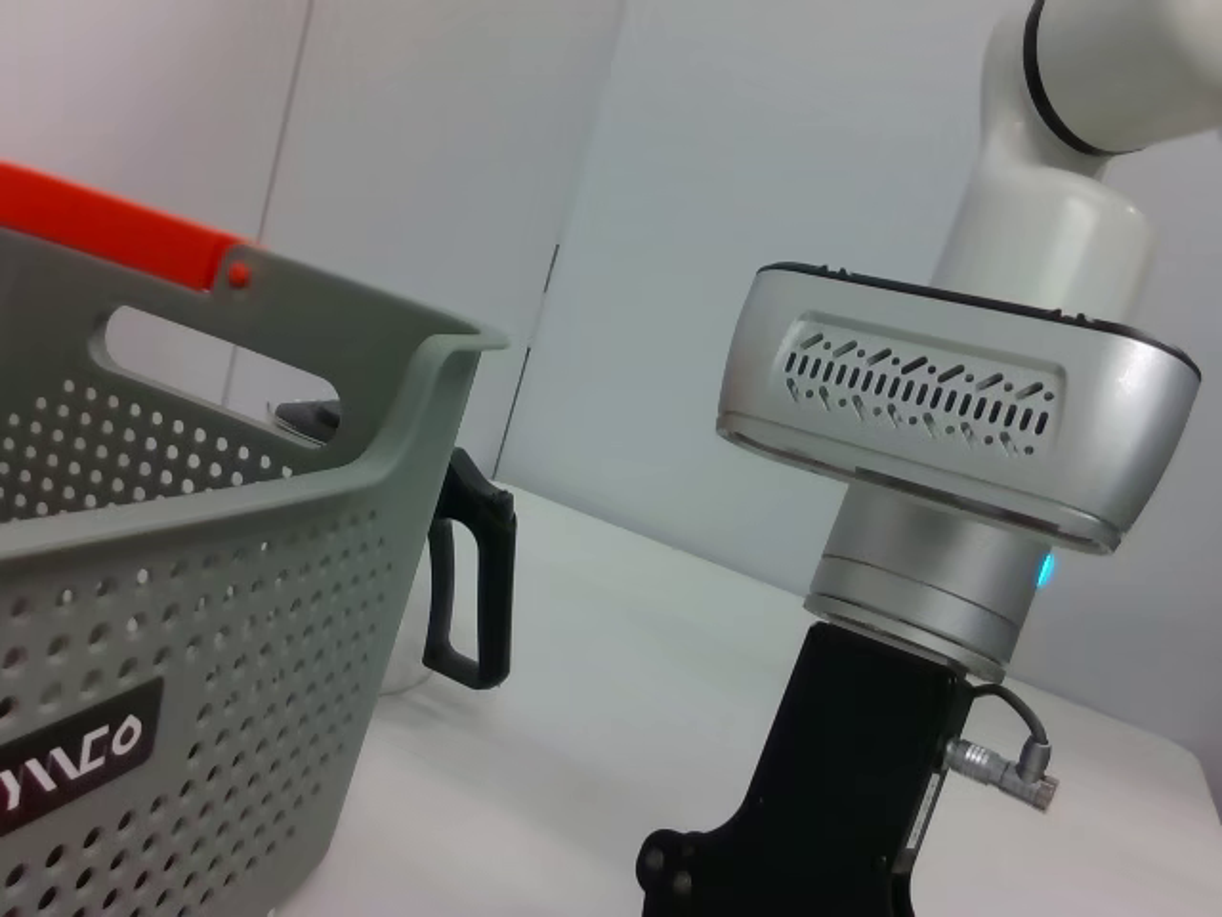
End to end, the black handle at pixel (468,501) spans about 9.9 centimetres.
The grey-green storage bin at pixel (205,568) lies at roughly 25.8 centimetres from the camera.
